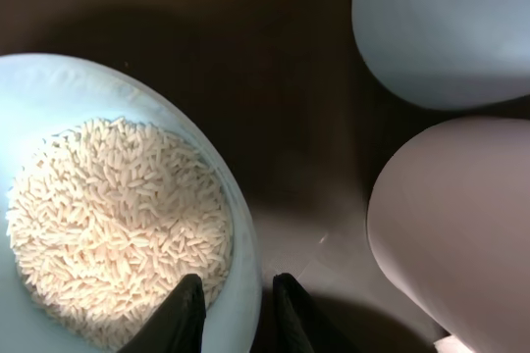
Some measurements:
The white rice at (119,226) — how far ahead of the fingertips along the approach axis? Tell me briefly.
34 mm or so.
how do i move the hand so it points straight at the light blue cup at (451,49), left/right and up/down
Tell me briefly.
It needs 55 mm right and 66 mm up.
Relative to the gripper, how far over to the left or right is the white rice at (119,226)? Tell me briefly.
46 mm left to line up with the white rice at (119,226).
